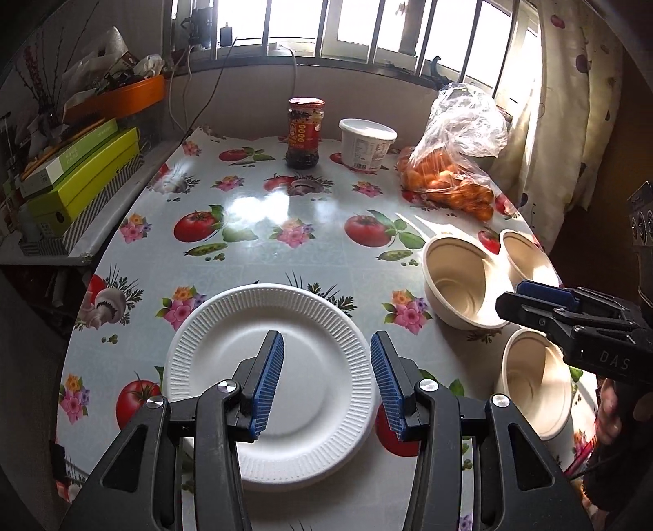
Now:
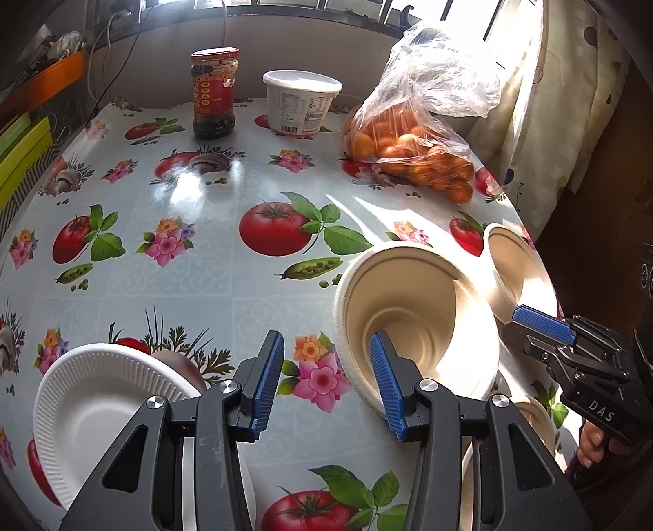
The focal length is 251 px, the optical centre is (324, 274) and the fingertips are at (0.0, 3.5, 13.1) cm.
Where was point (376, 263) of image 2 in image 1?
[435, 247]
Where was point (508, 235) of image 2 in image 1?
[519, 237]
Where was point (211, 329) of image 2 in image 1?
[338, 285]
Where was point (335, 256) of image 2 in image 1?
[408, 249]
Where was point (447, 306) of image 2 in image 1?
[480, 277]
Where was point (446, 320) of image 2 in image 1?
[480, 286]
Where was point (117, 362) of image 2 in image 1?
[282, 295]
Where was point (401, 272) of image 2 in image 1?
[450, 255]
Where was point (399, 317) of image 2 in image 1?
[450, 283]
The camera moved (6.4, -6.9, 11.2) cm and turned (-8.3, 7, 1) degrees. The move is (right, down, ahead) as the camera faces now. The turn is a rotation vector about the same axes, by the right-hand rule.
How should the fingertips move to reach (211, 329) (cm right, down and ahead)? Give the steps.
Match in image 1: (338, 285)
Lens distortion: too large to triangulate
Depth by eye: about 16.7 cm
Right of the camera: about -8.3 cm
Down from the camera: about 4.1 cm
Offset = (right, down, depth) - fingertips = (-8.3, 4.1, 16.7) - (0.0, 3.5, 13.1) = (-8.3, 0.6, 3.6) cm
Between the fingers? no
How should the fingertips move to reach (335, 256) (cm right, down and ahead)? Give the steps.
Match in image 1: (408, 249)
Lens distortion: small
Without the rotation = (408, 249) rotated by (8.3, -7, -1) degrees = (376, 212)
Shift in y = 212 - 256 = -44 px
Pixels from centre = 212 - 274 = -62 px
Depth = (focal length * move down - pixels from centre * move ahead) / shift = (251 * (-6.9) - (-62) * 11.2) / (-44) = (-1731.9 - (-694.4)) / (-44) = -1037.5 / (-44) = 23.6 cm
Right of the camera = (x - centre x) * depth / focal length = (335 - 324) * 23.6 / 251 = 1.0 cm
Down from the camera = (y - centre y) * depth / focal length = (256 - 274) * 23.6 / 251 = -1.7 cm
Offset = (right, down, depth) - fingertips = (1.0, -1.7, 23.6) - (0.0, 3.5, 13.1) = (1.0, -5.2, 10.5) cm
Between the fingers? no
